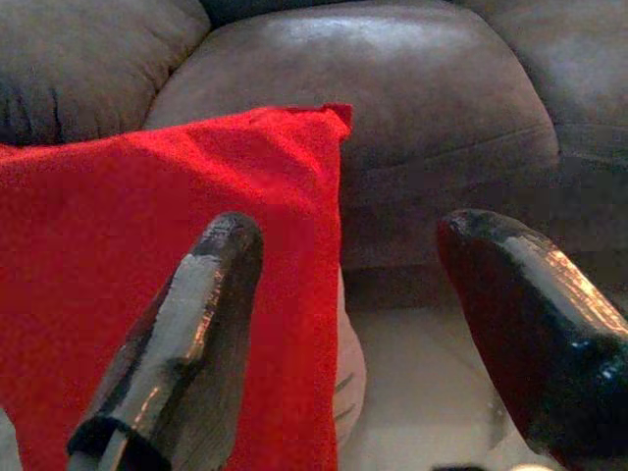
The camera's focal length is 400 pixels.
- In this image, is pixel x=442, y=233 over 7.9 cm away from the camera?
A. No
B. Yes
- B
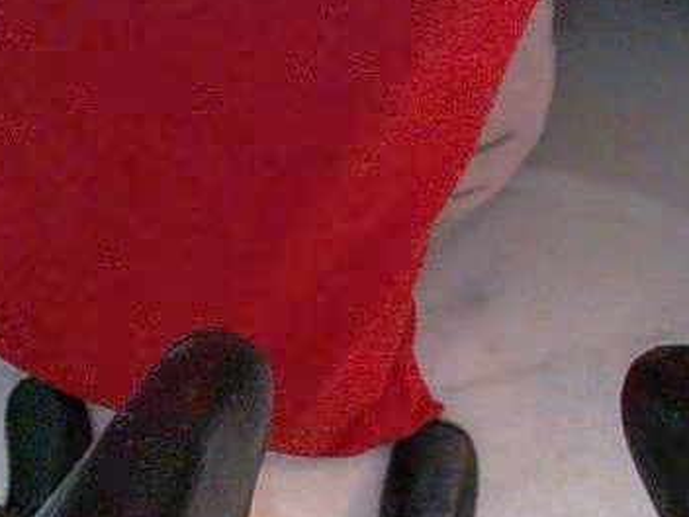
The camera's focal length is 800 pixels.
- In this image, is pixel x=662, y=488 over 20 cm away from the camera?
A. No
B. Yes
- A
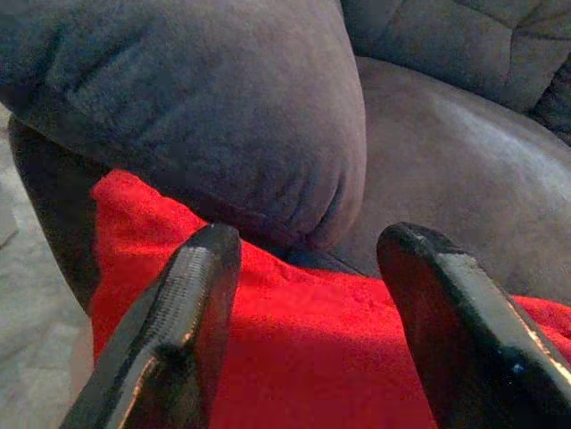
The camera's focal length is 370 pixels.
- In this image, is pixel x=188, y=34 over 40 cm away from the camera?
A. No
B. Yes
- A
